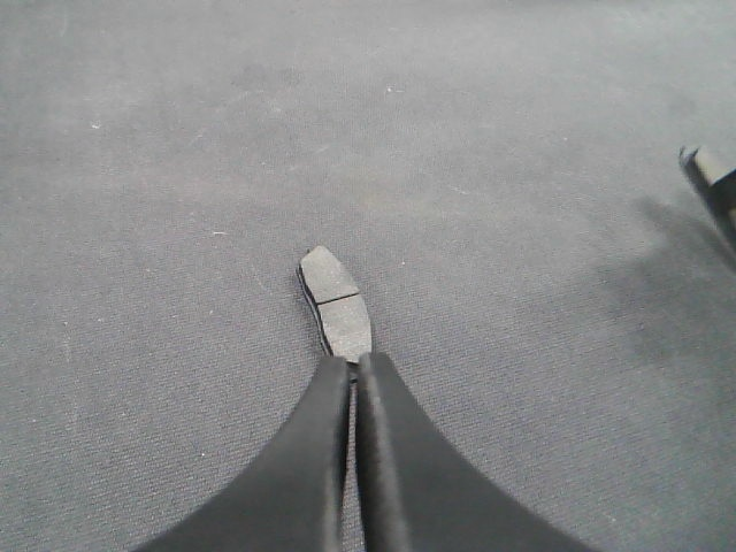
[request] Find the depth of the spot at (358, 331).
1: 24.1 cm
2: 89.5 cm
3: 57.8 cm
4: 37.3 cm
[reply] 4
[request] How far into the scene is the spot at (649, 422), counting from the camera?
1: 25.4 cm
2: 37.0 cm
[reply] 2
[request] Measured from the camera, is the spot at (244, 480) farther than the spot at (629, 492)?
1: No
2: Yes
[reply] 1
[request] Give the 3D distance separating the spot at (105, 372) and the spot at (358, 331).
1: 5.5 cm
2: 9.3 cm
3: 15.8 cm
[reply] 3
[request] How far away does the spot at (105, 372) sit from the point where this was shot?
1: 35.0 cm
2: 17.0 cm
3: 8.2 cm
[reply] 1
